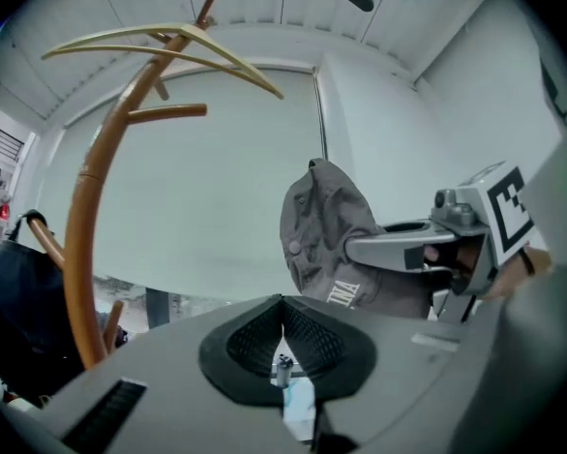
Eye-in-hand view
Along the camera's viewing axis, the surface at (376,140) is 56 cm out.
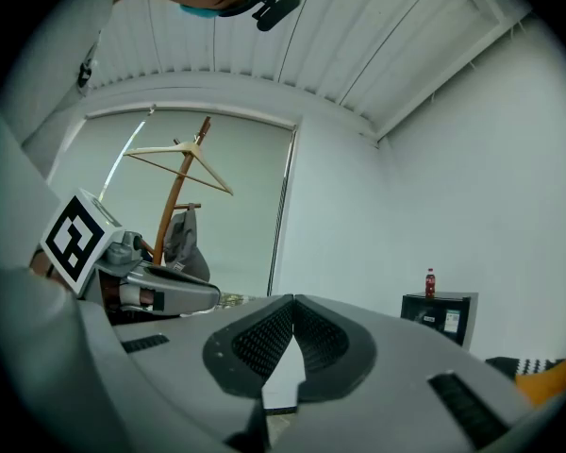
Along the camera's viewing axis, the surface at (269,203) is 113 cm out.
